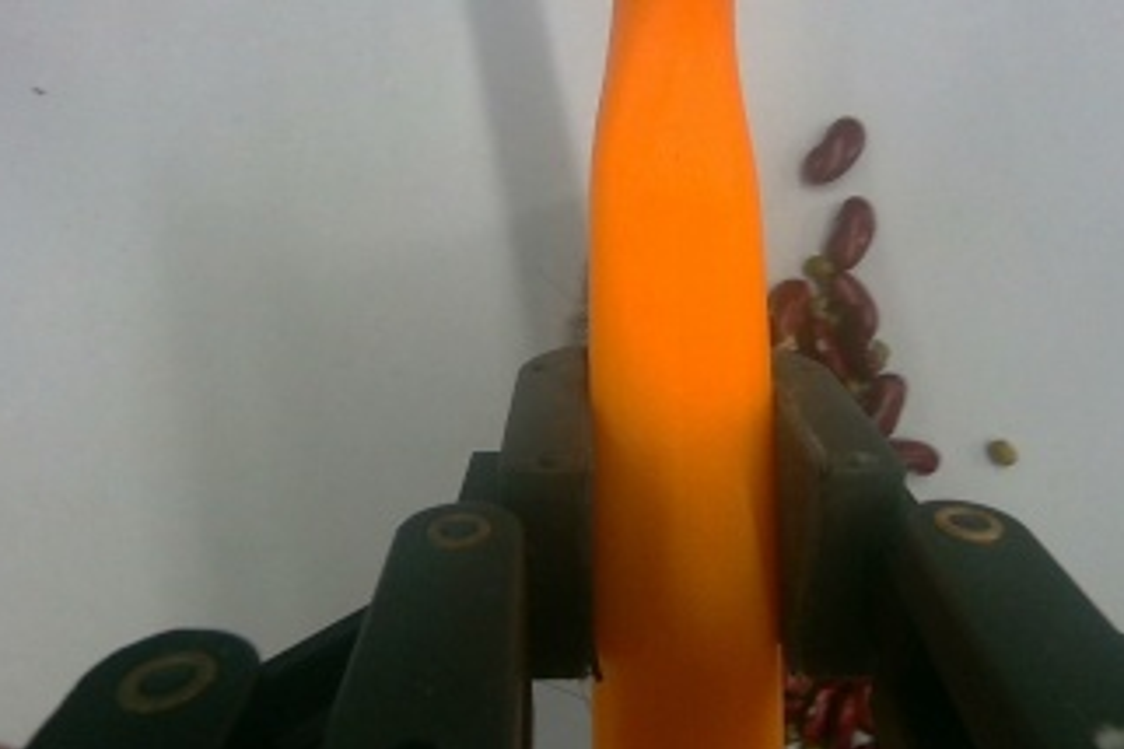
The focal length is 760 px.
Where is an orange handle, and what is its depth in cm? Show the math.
Location: (688, 698)
Edge pixels: (597, 421), (769, 418)
Span in pixels = sqrt((769 - 597)^2 + (421 - 418)^2) = 172 px
Actual span: about 2.0 cm
Depth = focal length * actual span / span in pixels = 760 * 2.0 / 172 = 8.8 cm
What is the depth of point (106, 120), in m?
0.162
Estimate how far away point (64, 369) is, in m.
0.156
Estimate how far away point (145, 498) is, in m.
0.154
